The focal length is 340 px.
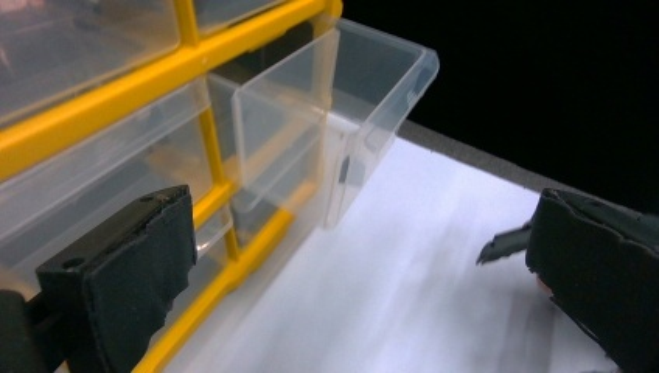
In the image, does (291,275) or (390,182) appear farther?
(390,182)

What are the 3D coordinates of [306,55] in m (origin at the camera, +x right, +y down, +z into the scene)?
(-0.015, -0.087, 0.223)

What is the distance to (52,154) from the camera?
12.2 cm

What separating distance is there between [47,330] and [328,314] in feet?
0.862

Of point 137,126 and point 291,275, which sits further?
point 291,275

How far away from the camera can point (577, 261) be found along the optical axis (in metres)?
0.074

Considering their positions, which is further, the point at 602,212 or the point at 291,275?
the point at 291,275

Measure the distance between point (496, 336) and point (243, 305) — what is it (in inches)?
8.89

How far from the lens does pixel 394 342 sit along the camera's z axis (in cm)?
28.5

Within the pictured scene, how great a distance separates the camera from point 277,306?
298 millimetres

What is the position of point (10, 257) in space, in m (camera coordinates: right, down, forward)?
(-0.122, 0.027, 0.128)

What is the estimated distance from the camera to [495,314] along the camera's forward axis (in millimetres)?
312

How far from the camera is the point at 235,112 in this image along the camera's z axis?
0.594ft

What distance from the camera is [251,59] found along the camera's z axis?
8.08 inches

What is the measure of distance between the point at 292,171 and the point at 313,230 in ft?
0.574

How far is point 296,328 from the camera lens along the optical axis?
0.286m

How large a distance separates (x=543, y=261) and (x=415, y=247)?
27.8cm

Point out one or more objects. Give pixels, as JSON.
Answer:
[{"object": "clear drawer", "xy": [342, 117]}]
